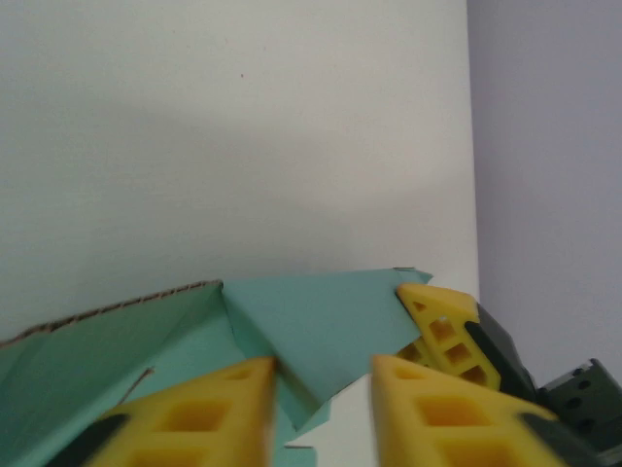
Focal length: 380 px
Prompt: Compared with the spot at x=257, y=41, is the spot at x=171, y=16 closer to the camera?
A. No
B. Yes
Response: B

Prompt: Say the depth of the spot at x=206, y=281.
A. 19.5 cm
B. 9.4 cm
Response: A

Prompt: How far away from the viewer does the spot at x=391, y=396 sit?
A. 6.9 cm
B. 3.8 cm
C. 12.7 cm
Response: A

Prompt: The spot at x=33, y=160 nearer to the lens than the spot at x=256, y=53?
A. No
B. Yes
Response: B

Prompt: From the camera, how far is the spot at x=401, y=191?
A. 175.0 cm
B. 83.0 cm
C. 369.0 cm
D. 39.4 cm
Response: D

